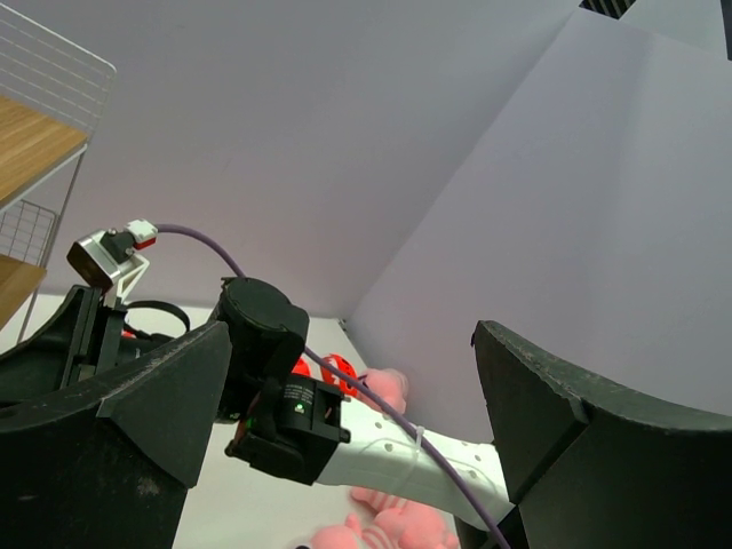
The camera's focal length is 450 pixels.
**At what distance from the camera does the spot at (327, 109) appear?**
80.5 centimeters

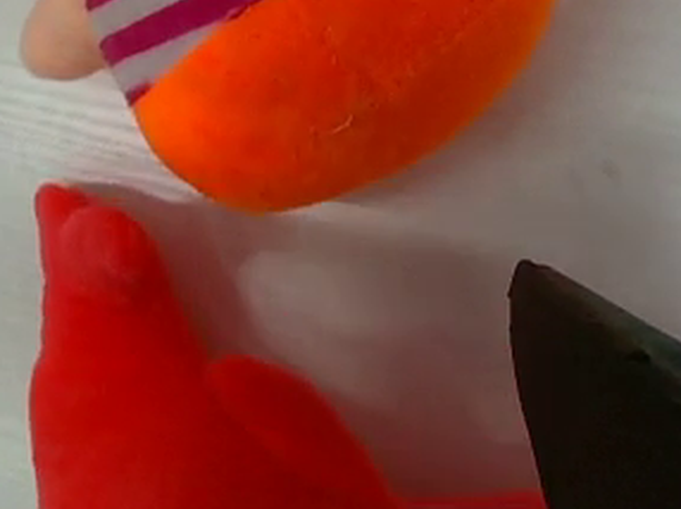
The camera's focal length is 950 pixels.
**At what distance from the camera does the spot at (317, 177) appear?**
18.3 centimeters

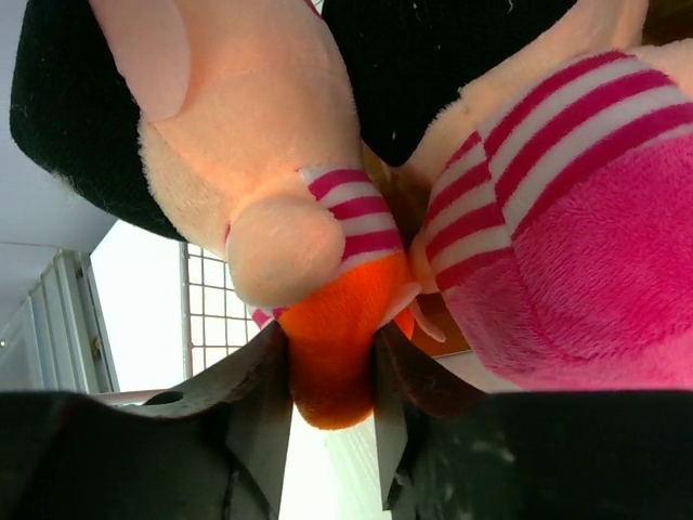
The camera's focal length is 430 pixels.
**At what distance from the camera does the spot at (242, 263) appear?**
10.8 centimeters

